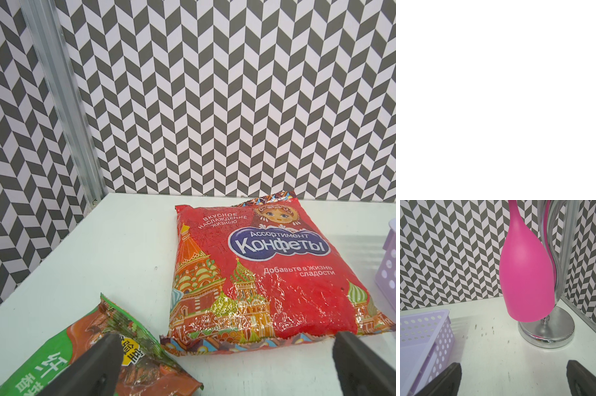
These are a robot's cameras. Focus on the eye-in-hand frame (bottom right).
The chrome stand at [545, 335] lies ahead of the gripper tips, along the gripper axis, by 13.6cm.
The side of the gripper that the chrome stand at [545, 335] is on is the right.
